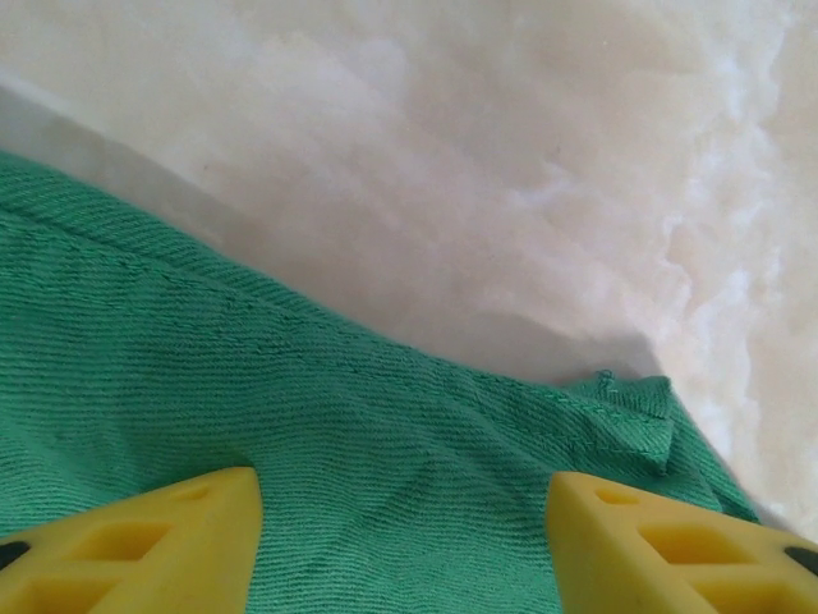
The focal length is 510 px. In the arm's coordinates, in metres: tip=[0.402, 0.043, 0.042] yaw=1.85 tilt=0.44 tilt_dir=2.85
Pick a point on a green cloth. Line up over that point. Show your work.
Green cloth: at (160, 363)
Spot straight below the gripper: (388, 465)
Offset right in the image ≈ -0.045 m
Offset up in the image ≈ 0.023 m
Image right, in the arm's axes = (cos(yaw), sin(yaw)) = (cos(1.85), sin(1.85)) = (-0.276, 0.961)
Image up, in the arm's axes = (-sin(yaw), cos(yaw)) = (-0.961, -0.276)
Move = offset right · image right + offset up · image up = -0.045 · (-0.276, 0.961) + 0.023 · (-0.961, -0.276) = (-0.010, -0.050) m
Target = tip + move = (0.402, 0.043) + (-0.010, -0.050) = (0.392, -0.007) m
Length of the move = √((-0.010)² + (-0.050)²) = 0.051 m
Lined up before moving (within 0.02 m)? 0.051 ≥ 0.02, so no
